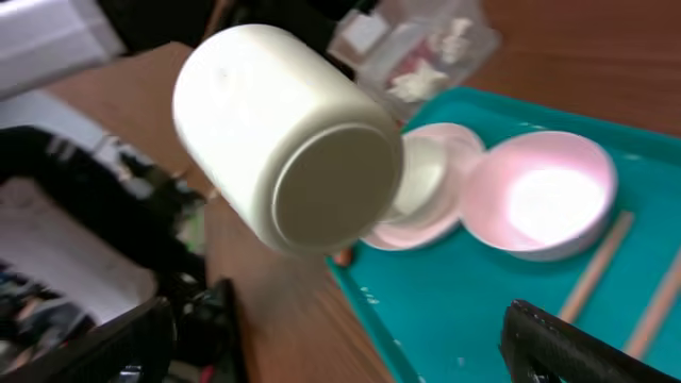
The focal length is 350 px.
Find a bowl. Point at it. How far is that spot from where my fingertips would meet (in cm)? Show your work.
Where the fingertips would meet: at (336, 317), depth ≈ 9.5 cm
Bowl: at (540, 187), depth ≈ 33.3 cm
Forward = object depth - fingertip depth = 33.3 - 9.5 = 23.8 cm
Right of the fingertips ≈ 19.7 cm
Down from the fingertips ≈ -3.7 cm
Distance = sqrt(forward^2 + right^2 + down^2) = sqrt(23.8^2 + 19.7^2 + (-3.7)^2) = 31.1 cm
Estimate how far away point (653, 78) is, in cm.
33.3
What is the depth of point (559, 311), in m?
0.270
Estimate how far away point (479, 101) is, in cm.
45.9
